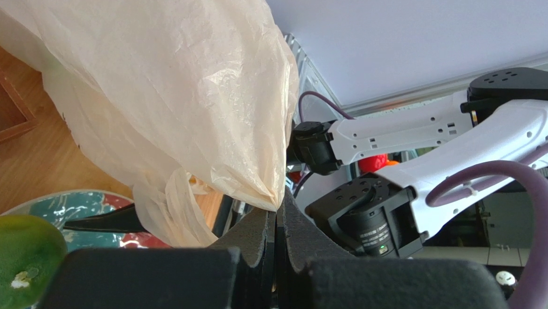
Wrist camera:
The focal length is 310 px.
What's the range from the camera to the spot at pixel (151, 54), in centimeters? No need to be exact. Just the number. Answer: 12
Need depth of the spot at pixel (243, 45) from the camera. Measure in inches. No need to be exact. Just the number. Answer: 5
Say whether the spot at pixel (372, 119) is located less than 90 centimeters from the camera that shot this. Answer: yes
